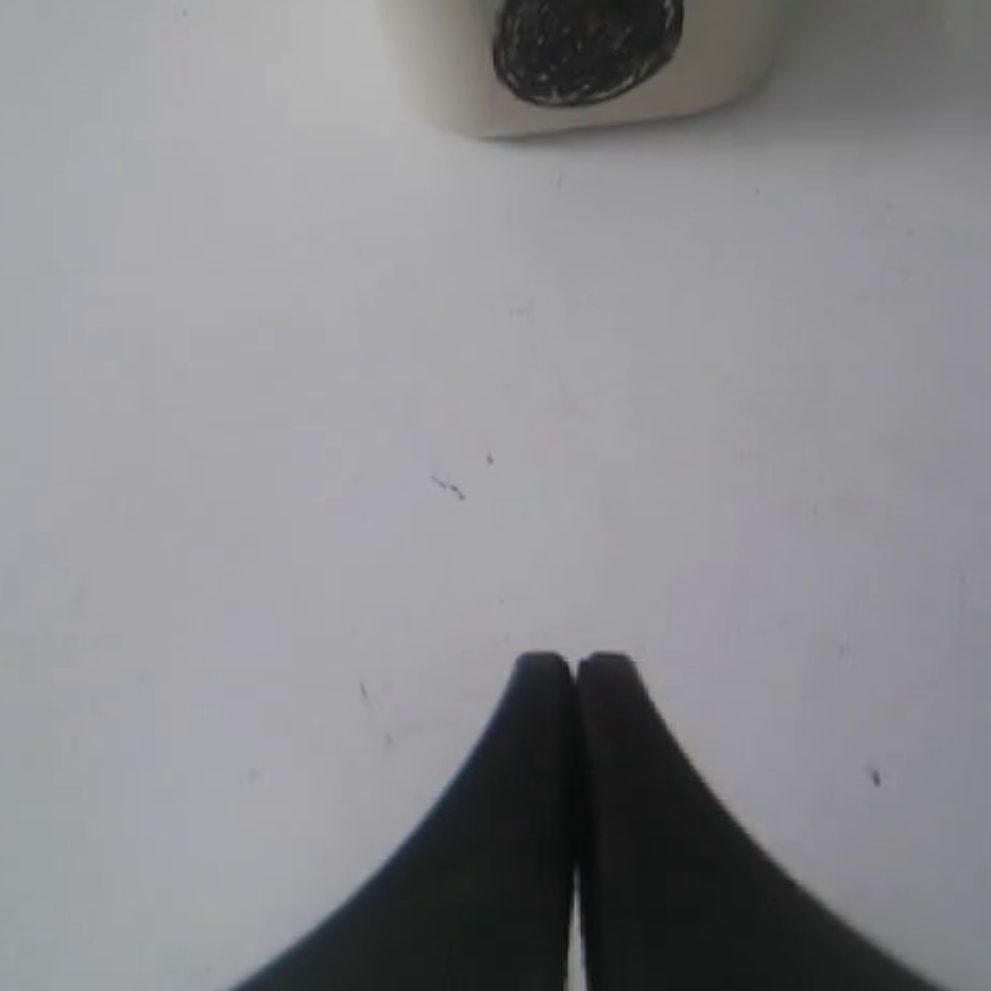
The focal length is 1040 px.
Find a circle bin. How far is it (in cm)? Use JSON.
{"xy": [494, 60], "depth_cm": 38.2}
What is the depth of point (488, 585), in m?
0.310
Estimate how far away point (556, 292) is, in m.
0.377
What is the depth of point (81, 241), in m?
0.393
